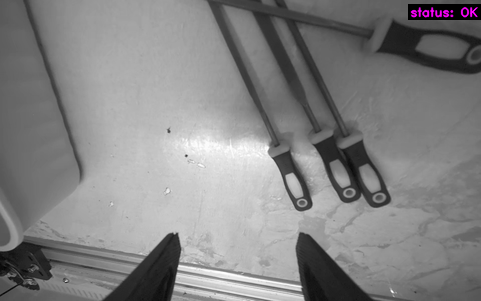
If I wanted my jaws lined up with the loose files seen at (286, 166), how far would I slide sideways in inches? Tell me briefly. About 1.5 inches right.
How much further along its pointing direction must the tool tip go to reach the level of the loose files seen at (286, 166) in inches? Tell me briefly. 2.0 inches along the approach axis.
